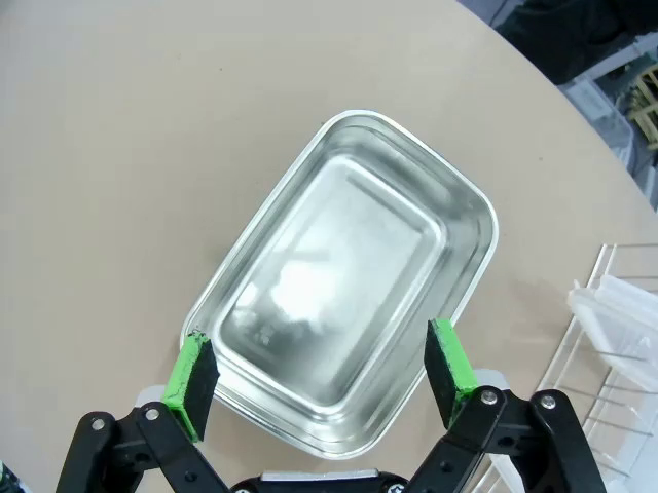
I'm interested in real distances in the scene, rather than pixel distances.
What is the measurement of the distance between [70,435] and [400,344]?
0.26 metres

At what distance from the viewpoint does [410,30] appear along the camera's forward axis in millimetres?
283

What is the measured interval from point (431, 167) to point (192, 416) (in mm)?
199

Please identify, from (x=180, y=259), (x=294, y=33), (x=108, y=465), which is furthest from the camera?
(x=294, y=33)

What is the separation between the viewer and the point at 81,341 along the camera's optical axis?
0.22 metres

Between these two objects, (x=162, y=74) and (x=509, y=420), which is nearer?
(x=509, y=420)

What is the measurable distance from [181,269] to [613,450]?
0.48 meters

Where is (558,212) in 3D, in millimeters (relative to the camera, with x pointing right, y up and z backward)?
(208, 39, -295)

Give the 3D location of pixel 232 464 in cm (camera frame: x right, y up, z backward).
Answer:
(-7.0, -15.1, -23.3)

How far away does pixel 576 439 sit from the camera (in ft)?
0.23

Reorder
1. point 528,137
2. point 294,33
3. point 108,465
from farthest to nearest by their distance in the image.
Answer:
point 528,137
point 294,33
point 108,465

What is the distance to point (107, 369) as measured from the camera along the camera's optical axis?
8.77 inches

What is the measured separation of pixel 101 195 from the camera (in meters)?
0.23

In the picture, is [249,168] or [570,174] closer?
[249,168]

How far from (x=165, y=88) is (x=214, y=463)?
278mm

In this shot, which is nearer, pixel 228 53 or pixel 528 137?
pixel 228 53

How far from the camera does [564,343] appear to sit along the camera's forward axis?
0.29m

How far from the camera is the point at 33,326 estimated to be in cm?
21.3

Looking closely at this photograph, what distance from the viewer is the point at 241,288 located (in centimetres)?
24.4

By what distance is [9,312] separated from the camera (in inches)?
8.24

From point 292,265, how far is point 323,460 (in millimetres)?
144

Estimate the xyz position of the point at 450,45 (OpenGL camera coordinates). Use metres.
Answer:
(0.109, 0.188, -0.289)

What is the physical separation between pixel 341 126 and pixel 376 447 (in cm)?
23.0
